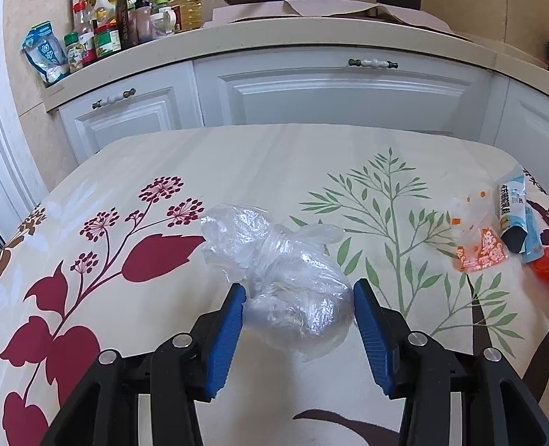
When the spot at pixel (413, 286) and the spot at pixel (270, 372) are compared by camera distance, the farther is the spot at pixel (413, 286).
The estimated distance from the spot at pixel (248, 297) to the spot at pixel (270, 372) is 52 millimetres.
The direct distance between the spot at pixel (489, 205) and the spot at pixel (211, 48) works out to 548 millimetres.
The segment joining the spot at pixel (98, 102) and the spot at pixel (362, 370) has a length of 671 millimetres.
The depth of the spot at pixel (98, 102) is 464 millimetres.
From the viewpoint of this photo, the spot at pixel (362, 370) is 125 millimetres away.
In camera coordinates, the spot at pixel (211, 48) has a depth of 447 millimetres.
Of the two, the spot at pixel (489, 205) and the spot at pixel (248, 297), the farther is the spot at pixel (489, 205).
